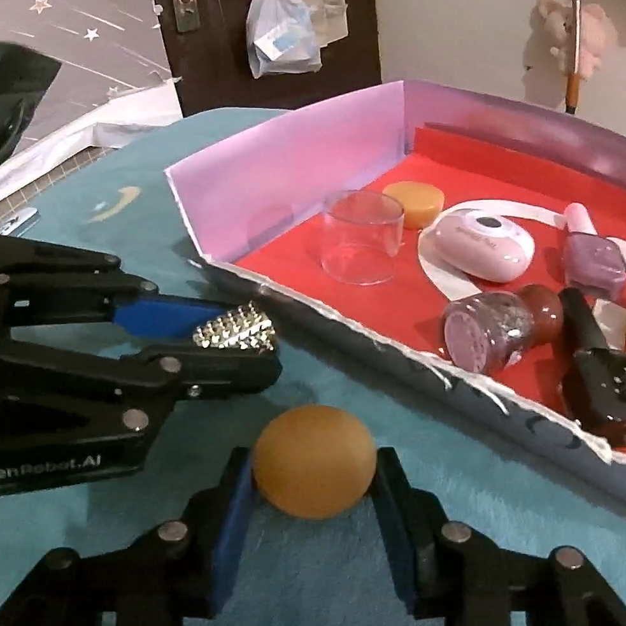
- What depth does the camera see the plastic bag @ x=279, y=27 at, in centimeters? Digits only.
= 66.4
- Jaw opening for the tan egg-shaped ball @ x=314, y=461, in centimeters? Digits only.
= 3.5
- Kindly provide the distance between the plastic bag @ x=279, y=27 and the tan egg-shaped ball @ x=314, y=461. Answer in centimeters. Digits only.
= 98.3
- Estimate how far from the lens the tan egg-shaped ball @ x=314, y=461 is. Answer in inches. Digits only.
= 4.0
